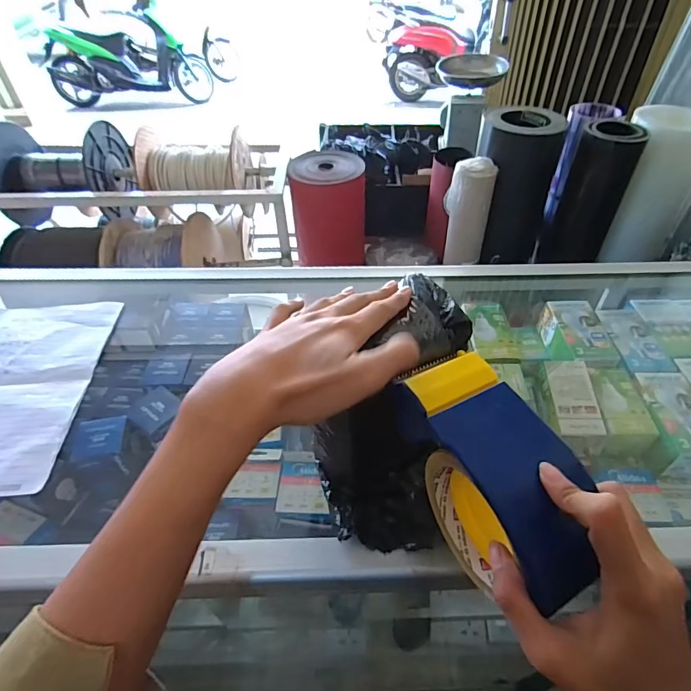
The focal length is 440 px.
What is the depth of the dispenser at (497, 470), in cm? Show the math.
Edge pixels: (427, 368), (575, 597)
Actual size: about 16.7 cm
Apparent size = sqrt((575 - 427)^2 + (597 - 368)^2) = 273 px
Distance from the camera = focal length * actual size / apparent size = 440 * 16.7 / 273 = 26.9 cm
